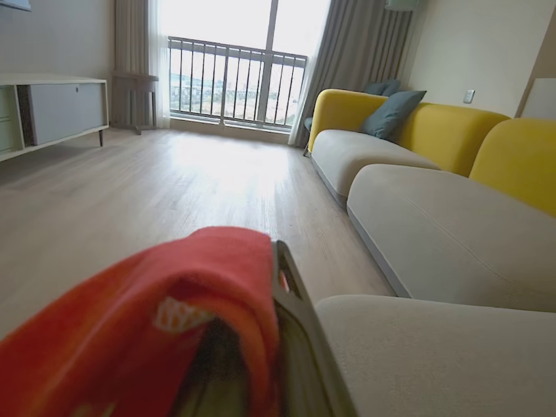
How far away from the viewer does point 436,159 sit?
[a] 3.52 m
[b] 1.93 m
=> [b] 1.93 m
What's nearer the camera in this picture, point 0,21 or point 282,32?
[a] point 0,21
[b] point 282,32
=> [a] point 0,21
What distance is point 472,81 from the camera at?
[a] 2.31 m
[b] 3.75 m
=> [a] 2.31 m
